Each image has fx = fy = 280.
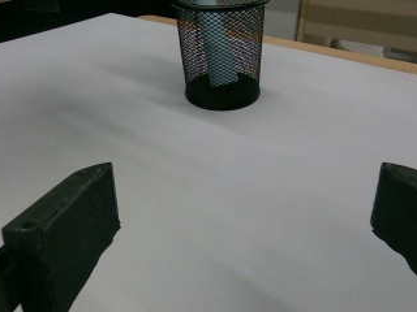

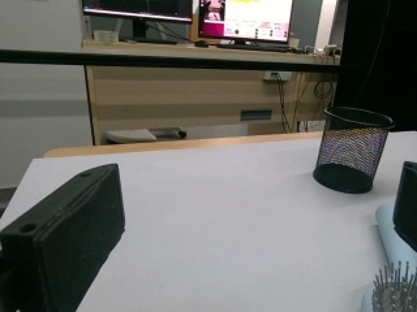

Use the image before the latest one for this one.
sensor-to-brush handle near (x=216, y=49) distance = 25.0 centimeters
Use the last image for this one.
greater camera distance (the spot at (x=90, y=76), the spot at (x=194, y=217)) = The spot at (x=90, y=76)
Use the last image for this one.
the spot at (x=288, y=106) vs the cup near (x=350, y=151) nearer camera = The cup near (x=350, y=151)
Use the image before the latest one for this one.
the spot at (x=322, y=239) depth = 16.9 centimeters
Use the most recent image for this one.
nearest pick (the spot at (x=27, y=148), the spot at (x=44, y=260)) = The spot at (x=44, y=260)
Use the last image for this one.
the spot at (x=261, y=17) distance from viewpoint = 179.6 centimeters
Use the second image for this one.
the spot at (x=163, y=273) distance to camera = 23.1 centimeters
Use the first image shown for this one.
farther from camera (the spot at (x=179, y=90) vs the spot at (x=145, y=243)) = The spot at (x=179, y=90)
